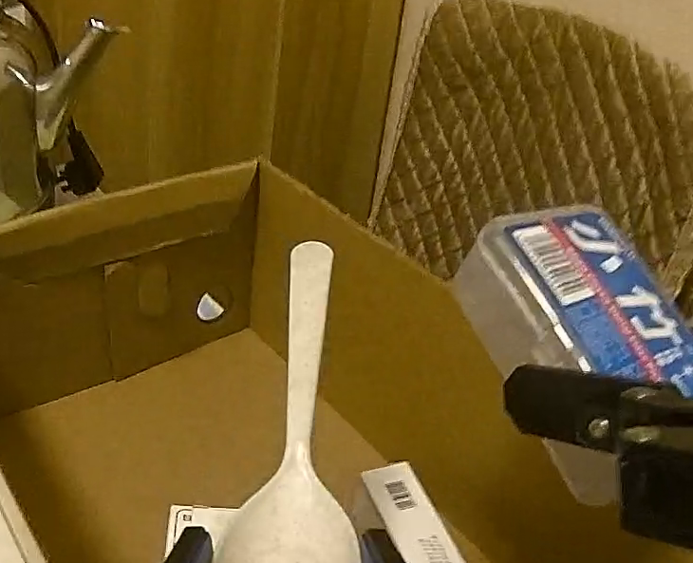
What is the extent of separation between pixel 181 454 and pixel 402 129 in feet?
1.914

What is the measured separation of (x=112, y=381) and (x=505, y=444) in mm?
246

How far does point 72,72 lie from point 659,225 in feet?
1.754

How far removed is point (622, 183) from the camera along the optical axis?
67.0cm

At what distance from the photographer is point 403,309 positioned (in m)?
0.351

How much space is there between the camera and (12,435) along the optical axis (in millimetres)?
377

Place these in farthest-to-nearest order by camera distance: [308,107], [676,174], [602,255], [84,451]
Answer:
[308,107] > [676,174] > [84,451] > [602,255]

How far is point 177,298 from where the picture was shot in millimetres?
428

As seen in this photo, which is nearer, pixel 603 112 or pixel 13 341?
pixel 13 341

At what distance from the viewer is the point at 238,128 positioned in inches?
32.42

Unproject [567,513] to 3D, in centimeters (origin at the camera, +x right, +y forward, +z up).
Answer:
(9.8, 28.9, -9.8)

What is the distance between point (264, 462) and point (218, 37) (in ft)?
1.697

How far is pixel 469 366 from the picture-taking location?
32.4 centimetres

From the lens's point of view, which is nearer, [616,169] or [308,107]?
[616,169]

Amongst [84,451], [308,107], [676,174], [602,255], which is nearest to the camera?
[602,255]

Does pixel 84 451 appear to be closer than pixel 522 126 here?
Yes

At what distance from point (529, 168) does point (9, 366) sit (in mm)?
569

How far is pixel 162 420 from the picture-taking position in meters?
0.407

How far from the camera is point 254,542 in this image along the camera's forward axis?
131 millimetres

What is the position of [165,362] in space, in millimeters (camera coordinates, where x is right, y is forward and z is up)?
(-116, 447, -51)

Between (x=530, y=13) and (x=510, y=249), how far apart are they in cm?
65.4

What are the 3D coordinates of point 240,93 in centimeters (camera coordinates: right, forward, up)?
(-11.9, 79.9, 21.9)

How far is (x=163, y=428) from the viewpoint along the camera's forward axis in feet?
1.317
